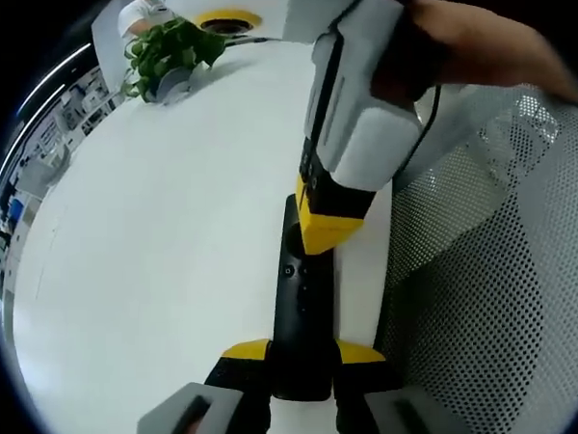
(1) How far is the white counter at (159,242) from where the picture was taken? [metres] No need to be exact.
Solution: The depth is 0.17 metres.
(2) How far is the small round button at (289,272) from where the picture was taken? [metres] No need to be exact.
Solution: The depth is 0.13 metres.
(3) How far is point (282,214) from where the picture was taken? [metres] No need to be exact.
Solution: The depth is 0.18 metres.
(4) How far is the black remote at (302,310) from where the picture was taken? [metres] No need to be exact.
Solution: The depth is 0.11 metres.
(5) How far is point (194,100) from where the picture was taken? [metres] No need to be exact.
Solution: The depth is 0.37 metres.
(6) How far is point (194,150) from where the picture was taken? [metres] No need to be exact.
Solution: The depth is 0.25 metres.
